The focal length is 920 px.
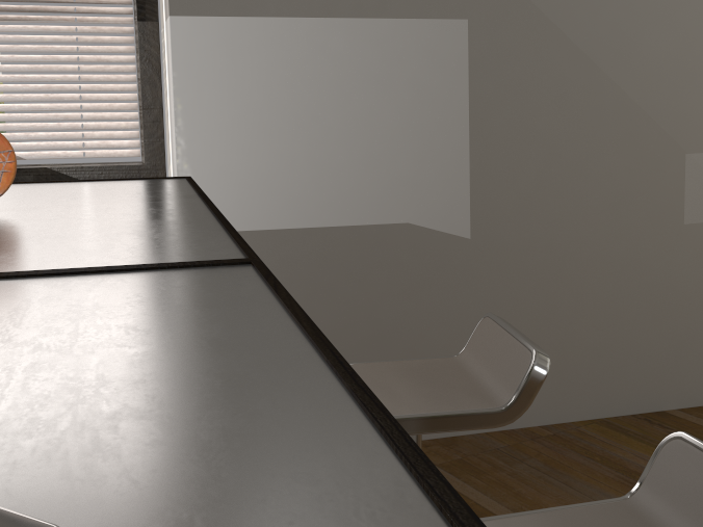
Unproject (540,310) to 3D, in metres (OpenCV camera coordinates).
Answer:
(0.77, 0.19, 3.73)

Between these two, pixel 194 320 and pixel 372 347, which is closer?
pixel 194 320

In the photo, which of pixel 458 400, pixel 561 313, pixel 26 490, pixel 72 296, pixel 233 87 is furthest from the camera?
pixel 561 313

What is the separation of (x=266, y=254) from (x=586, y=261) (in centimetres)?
131

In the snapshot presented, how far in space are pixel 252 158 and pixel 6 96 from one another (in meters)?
0.92

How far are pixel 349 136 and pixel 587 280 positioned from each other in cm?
117

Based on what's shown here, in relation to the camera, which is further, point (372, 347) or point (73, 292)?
point (372, 347)

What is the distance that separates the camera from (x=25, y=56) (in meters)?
3.41

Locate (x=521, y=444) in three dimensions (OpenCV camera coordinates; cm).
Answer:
(67, 72, 363)

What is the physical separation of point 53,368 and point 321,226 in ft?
8.51

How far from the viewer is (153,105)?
3.50m

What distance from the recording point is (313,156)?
3400 mm

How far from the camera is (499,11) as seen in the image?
3.47m

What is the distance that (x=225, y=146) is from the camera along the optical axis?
3.32 metres

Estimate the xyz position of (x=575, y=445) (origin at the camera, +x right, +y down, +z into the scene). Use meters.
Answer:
(0.88, 0.72, 3.60)

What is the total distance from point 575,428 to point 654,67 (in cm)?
152

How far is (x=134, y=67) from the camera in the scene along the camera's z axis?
350 centimetres

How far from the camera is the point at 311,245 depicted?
11.3 feet

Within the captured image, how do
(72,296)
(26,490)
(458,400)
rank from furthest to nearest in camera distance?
(458,400) > (72,296) > (26,490)

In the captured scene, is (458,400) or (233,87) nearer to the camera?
(458,400)

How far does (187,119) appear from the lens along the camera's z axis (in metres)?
3.27

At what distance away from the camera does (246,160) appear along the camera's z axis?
11.0 ft

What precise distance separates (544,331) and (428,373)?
1746mm
